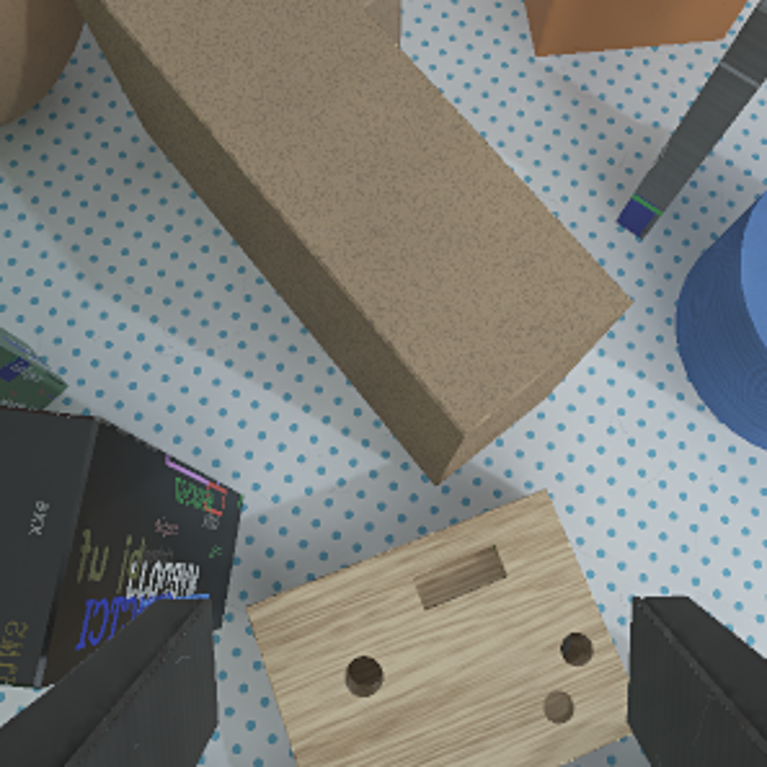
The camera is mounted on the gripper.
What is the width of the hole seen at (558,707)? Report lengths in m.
around 0.010 m

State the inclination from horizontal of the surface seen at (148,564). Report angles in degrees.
around 90°

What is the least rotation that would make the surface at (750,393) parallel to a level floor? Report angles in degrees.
around 90°

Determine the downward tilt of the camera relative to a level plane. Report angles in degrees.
around 73°

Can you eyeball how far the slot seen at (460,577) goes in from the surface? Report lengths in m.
around 0.006 m

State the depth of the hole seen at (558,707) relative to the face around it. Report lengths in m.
around 0.007 m

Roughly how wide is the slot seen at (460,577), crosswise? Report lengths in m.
around 0.011 m

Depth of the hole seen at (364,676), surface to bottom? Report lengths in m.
around 0.021 m

